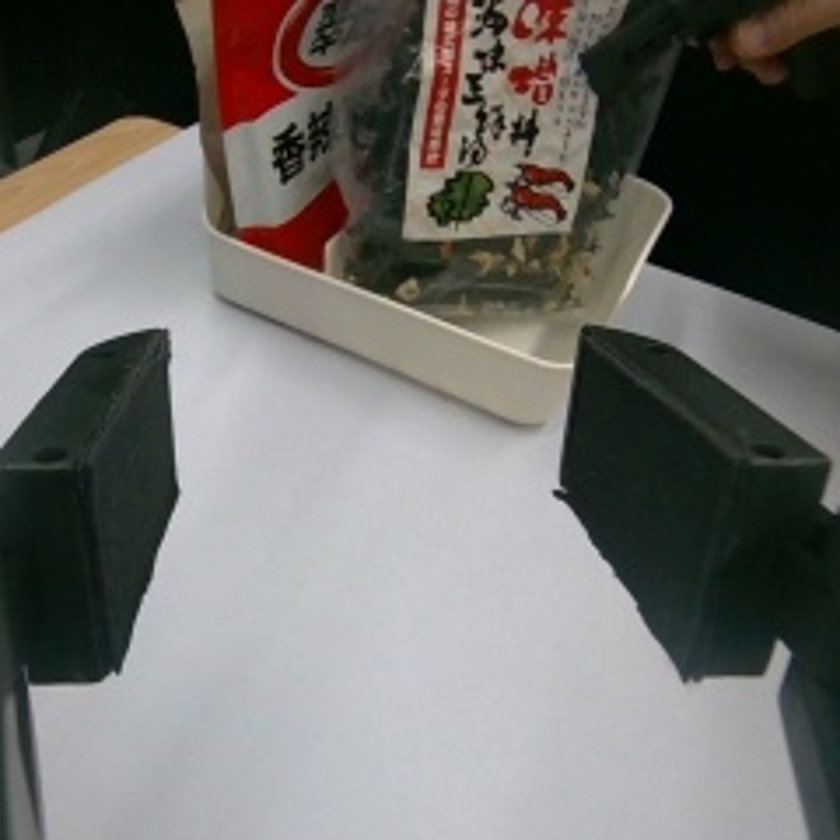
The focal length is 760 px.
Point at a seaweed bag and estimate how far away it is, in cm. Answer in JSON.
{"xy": [488, 155], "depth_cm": 37.9}
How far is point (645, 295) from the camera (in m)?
0.520
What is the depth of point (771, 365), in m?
0.478
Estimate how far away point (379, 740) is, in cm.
27.5
